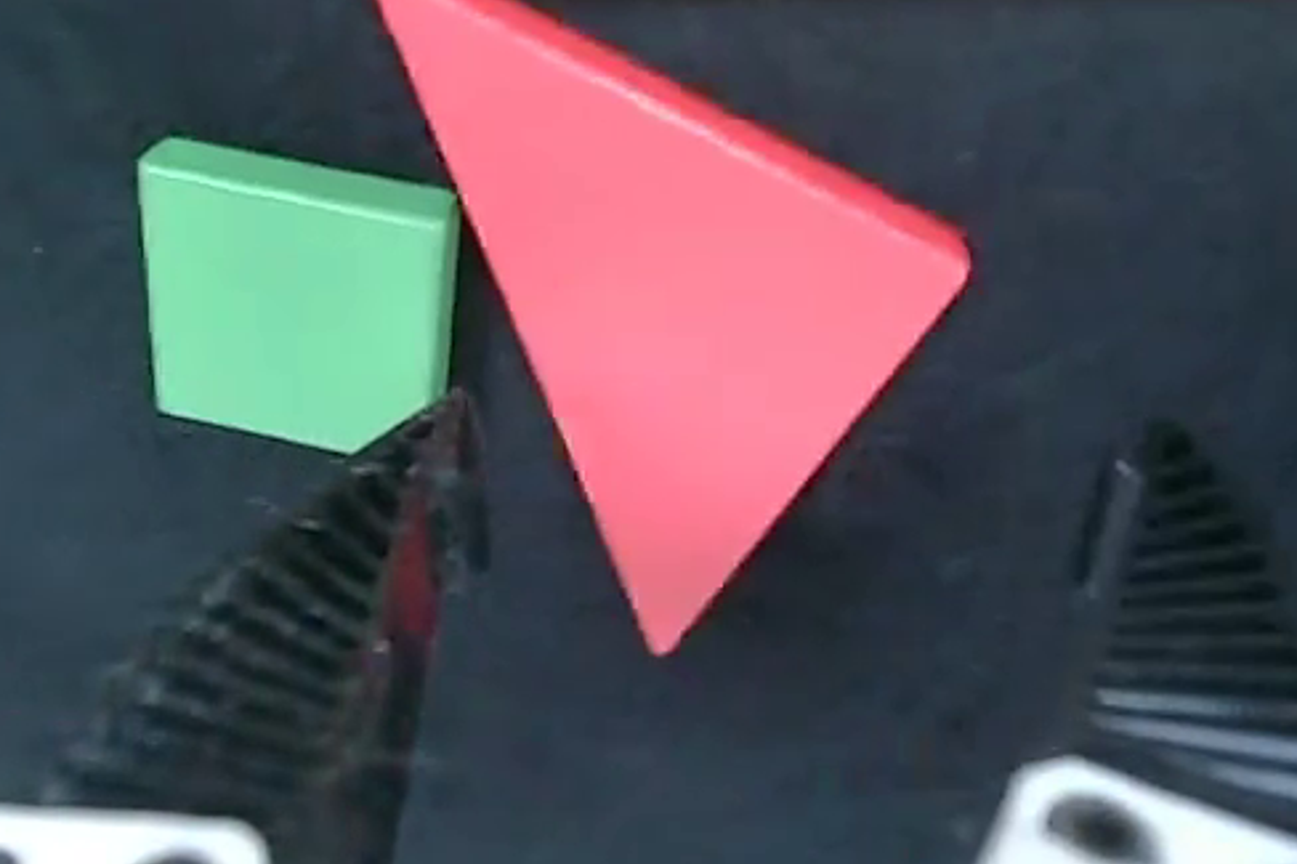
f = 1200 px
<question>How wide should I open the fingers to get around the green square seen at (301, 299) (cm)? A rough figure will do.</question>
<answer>4 cm</answer>
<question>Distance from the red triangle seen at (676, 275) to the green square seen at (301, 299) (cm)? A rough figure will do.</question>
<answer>4 cm</answer>
